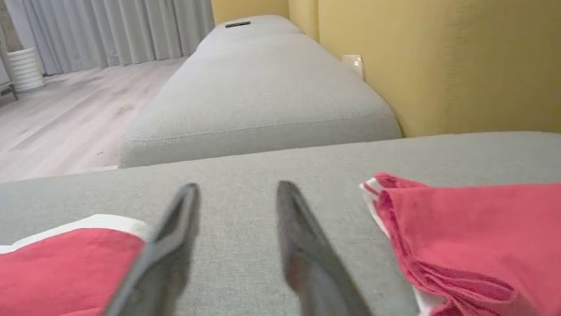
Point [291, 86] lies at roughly 0.75 m from the camera.
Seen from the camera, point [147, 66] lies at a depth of 3.41 m.
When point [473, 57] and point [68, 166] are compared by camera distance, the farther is point [68, 166].
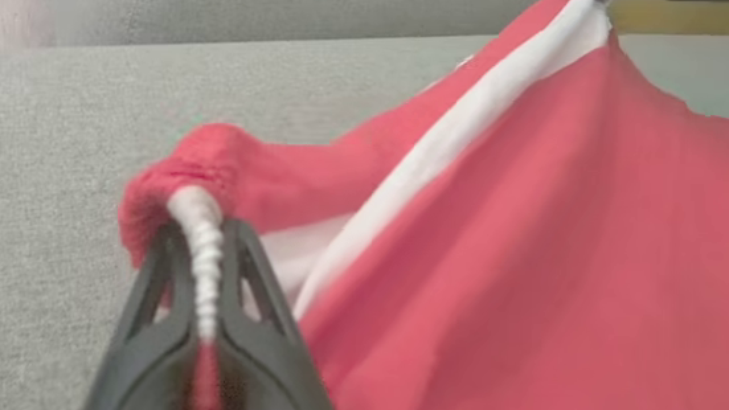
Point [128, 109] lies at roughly 0.28 m from the camera.
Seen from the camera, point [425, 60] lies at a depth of 0.40 m.
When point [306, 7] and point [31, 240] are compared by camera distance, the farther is point [306, 7].
